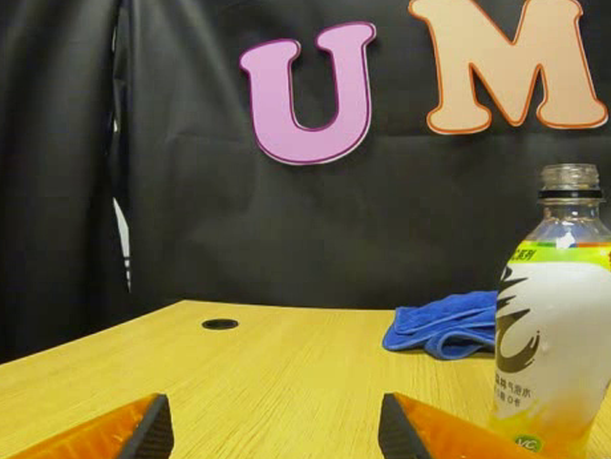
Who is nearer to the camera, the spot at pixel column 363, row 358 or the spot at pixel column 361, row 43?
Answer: The spot at pixel column 363, row 358.
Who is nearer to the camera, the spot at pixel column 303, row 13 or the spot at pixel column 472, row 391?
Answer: The spot at pixel column 472, row 391.
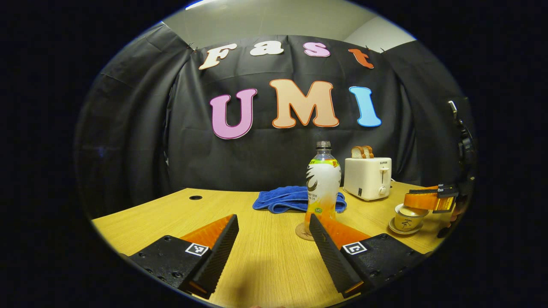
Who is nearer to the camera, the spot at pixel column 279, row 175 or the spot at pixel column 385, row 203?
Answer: The spot at pixel column 385, row 203.
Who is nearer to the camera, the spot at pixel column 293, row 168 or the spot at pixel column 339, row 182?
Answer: The spot at pixel column 339, row 182.
